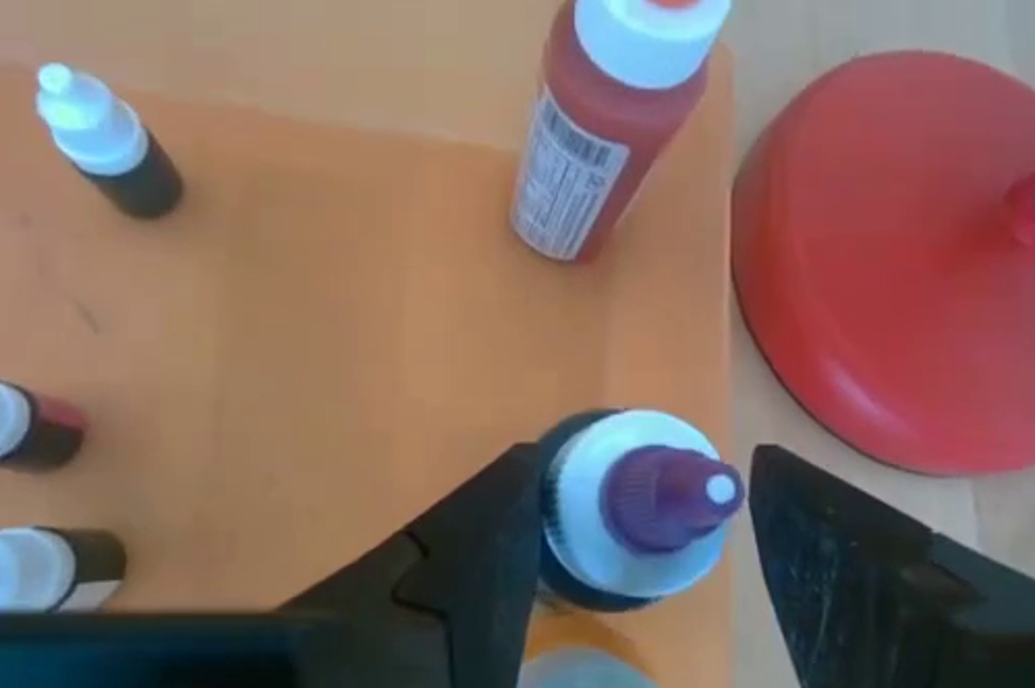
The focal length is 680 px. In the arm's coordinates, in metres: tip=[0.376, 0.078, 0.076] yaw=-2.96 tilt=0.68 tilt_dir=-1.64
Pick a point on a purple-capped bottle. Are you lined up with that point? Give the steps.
Purple-capped bottle: pixel (652, 504)
Spot straight below the gripper: (656, 487)
Gap right in the picture ≈ -0.008 m
Gap up in the picture ≈ -0.006 m
Picture right, in the arm's axes = (cos(yaw), sin(yaw)) = (cos(-2.96), sin(-2.96)) = (-0.984, -0.181)
Picture up, in the arm's axes = (-sin(yaw), cos(yaw)) = (0.181, -0.984)
Move = gap right × picture right + gap up × picture up = -0.008 × (-0.984, -0.181) + (-0.006) × (0.181, -0.984) = (0.007, 0.007) m
Goal = tip + move = (0.376, 0.078) + (0.007, 0.007) = (0.383, 0.085) m
Distance to move = √(0.007² + 0.007²) = 0.010 m
Lined up (within 0.02 m)? 0.010 < 0.02, so yes
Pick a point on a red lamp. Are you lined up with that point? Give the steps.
Red lamp: pixel (946, 270)
Spot straight below the gripper: (656, 487)
Gap right in the picture ≈ 0.114 m
Gap up in the picture ≈ 0.078 m
Picture right, in the arm's axes = (cos(yaw), sin(yaw)) = (cos(-2.96), sin(-2.96)) = (-0.984, -0.181)
Picture up, in the arm's axes = (-sin(yaw), cos(yaw)) = (0.181, -0.984)
Move = gap right × picture right + gap up × picture up = 0.114 × (-0.984, -0.181) + 0.078 × (0.181, -0.984) = (-0.098, -0.097) m
Goal = tip + move = (0.376, 0.078) + (-0.098, -0.097) = (0.278, -0.019) m
Distance to move = √((-0.098)² + (-0.097)²) = 0.138 m
Lined up (within 0.02 m)? 0.138 ≥ 0.02, so no
